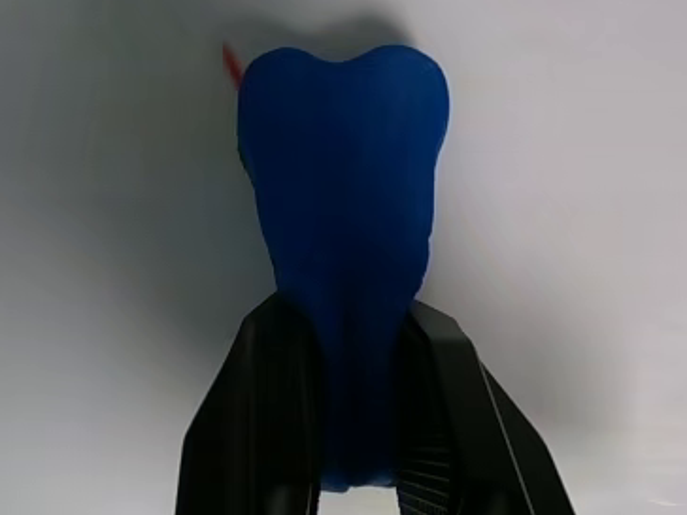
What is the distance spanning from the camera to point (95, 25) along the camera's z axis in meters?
0.13

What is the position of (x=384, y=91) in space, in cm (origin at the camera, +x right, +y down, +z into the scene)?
(0.7, -2.7, 12.3)

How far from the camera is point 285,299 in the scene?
0.397 ft

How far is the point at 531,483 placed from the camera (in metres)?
0.09

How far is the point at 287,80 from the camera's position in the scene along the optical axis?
0.12 metres

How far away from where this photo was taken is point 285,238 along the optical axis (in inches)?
4.80

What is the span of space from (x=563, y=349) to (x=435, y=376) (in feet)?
0.19

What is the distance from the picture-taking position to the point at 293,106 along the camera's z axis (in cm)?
12.4

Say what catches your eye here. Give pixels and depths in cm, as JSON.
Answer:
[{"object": "blue eraser", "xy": [344, 185], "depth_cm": 12.1}]

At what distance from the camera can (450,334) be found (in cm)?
11.5

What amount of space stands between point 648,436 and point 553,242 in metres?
0.05

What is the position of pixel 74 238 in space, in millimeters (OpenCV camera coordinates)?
(-51, -4, 141)

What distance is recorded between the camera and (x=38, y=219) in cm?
14.0

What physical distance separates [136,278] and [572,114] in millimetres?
89

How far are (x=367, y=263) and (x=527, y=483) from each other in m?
0.04
